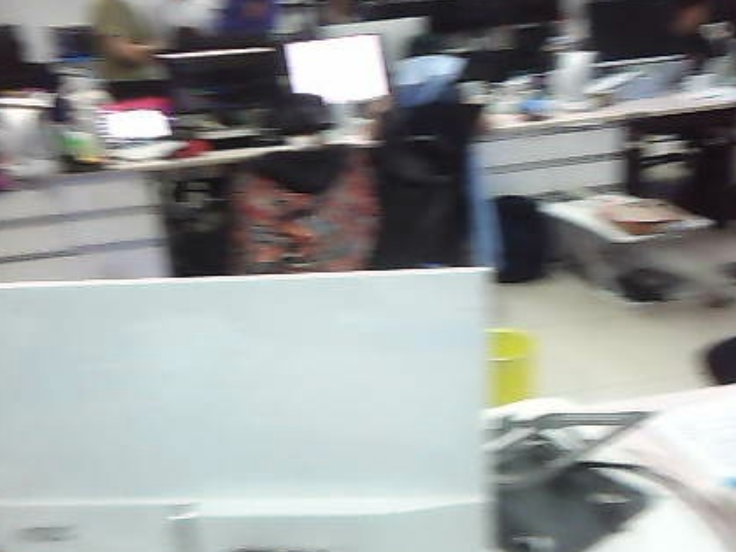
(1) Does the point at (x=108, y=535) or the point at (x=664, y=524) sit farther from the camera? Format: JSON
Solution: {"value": "point at (x=664, y=524)"}
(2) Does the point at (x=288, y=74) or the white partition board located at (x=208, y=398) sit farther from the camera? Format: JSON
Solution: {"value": "point at (x=288, y=74)"}
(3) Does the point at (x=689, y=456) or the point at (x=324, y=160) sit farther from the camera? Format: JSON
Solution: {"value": "point at (x=324, y=160)"}
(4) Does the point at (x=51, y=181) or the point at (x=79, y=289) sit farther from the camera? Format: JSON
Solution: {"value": "point at (x=51, y=181)"}
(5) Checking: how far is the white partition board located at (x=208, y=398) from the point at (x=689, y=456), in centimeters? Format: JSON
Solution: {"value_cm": 77.8}
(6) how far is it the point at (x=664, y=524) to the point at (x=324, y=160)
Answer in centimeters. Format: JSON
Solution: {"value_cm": 233.2}
